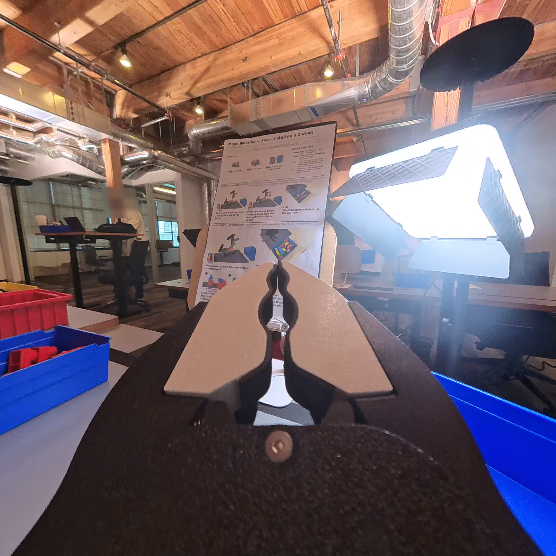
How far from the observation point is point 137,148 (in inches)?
170.35

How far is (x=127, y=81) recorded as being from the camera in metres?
3.61

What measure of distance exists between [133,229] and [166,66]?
2286 millimetres

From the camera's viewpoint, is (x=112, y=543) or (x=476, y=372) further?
(x=476, y=372)

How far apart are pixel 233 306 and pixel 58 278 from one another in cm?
665.2

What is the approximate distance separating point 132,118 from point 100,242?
2486 millimetres

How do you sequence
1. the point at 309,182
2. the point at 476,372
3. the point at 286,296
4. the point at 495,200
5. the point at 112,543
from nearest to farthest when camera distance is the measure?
the point at 112,543 → the point at 286,296 → the point at 495,200 → the point at 309,182 → the point at 476,372

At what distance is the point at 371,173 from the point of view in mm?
373

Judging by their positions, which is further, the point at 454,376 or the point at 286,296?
the point at 454,376

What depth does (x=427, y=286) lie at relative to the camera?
5.681 feet

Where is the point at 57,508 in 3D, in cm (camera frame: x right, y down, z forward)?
(-4.1, 4.3, 4.4)

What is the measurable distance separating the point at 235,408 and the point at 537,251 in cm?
521.9

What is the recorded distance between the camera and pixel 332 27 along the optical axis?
2.09m

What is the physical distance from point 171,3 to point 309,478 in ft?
12.63

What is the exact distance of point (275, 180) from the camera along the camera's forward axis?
0.54 m

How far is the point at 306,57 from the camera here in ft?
8.64

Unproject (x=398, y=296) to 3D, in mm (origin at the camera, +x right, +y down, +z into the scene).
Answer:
(740, 113, 1455)

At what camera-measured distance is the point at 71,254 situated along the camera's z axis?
3349 mm

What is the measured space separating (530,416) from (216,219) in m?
0.64

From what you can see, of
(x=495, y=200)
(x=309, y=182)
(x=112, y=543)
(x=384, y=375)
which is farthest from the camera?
(x=309, y=182)

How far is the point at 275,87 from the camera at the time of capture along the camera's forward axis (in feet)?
12.15

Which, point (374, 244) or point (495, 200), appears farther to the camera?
point (374, 244)

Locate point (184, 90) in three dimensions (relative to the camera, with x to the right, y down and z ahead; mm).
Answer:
(-1290, -2585, 3311)
